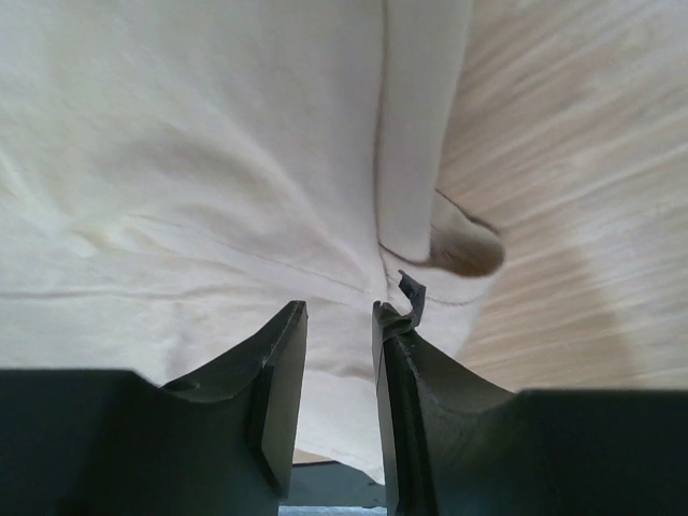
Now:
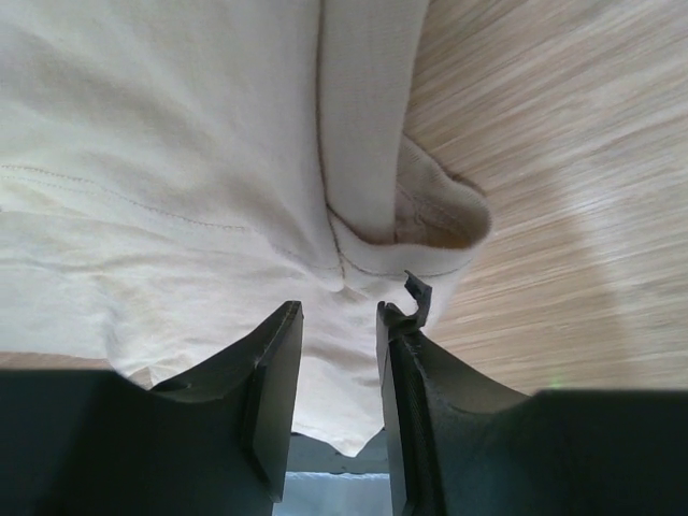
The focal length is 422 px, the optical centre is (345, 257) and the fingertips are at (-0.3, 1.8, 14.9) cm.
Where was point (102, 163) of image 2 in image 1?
[202, 213]
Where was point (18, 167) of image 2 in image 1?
[138, 216]
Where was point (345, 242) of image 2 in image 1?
[392, 271]
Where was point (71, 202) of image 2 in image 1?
[170, 243]
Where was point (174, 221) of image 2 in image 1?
[250, 259]
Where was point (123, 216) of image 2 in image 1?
[209, 254]
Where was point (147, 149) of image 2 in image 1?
[238, 203]
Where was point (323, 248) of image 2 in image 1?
[373, 278]
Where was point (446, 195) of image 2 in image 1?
[466, 233]
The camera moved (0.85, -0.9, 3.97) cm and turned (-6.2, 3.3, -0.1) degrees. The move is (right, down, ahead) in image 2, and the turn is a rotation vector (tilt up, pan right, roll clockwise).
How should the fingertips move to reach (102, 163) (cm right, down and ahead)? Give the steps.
Match in image 1: (202, 213)
Lens distortion: small
Without the rotation = (202, 213) rotated by (6.2, -3.3, 0.1) degrees = (172, 164)
Parallax in x = 172 - 102 = 70 px
Pixels from centre = 172 - 345 = -173 px
Depth = (focal length * move right - pixels from centre * move ahead) / parallax = (422 * 0.85 - (-173) * 3.97) / 70 = (358.7 - (-686.81)) / 70 = 1045.51 / 70 = 14.9 cm
Right of the camera = (x - centre x) * depth / focal length = (102 - 345) * 14.9 / 422 = -8.6 cm
Down from the camera = (y - centre y) * depth / focal length = (163 - 257) * 14.9 / 422 = -3.3 cm
From the fingertips = (right, down, depth) - fingertips = (-8.6, -3.3, 14.9) - (-0.3, 1.8, 14.9) = (-8.3, -5.1, 0.0) cm
Between the fingers? no
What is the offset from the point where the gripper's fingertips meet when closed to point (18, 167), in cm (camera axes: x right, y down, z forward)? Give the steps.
Match in image 1: (138, 216)
Lens distortion: small
Without the rotation = (138, 216) rotated by (6.2, -3.3, 0.1) degrees = (103, 167)
Parallax in x = 103 - 18 = 85 px
Pixels from centre = 103 - 345 = -242 px
Depth = (focal length * move right - pixels from centre * move ahead) / parallax = (422 * 0.85 - (-242) * 3.97) / 85 = (358.7 - (-960.74)) / 85 = 1319.44 / 85 = 15.5 cm
Right of the camera: about -12.2 cm
Down from the camera: about -3.4 cm
From the fingertips = (right, down, depth) - fingertips = (-12.2, -3.4, 15.5) - (-0.3, 1.8, 14.9) = (-11.9, -5.2, 0.6) cm
Between the fingers? no
